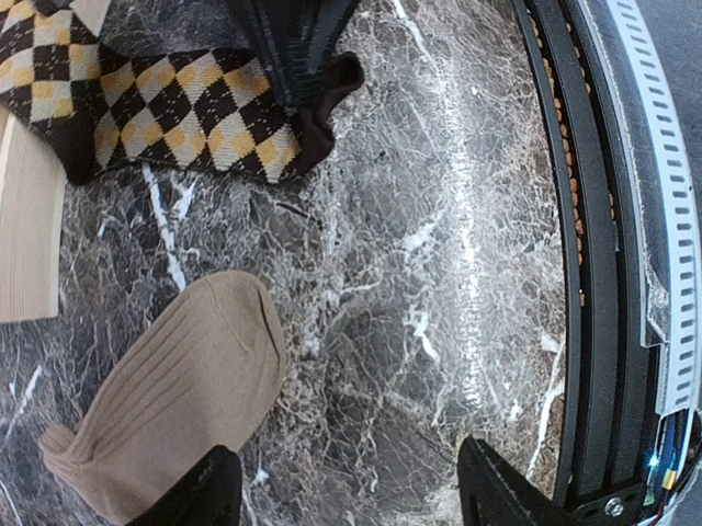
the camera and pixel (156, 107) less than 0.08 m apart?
No.
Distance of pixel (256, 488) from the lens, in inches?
About 7.1 in.
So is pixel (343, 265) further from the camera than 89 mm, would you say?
Yes.
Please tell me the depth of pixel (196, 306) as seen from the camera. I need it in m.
About 0.155 m.
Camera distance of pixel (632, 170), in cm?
About 18.1 cm.
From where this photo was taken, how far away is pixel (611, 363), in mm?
About 179 mm.
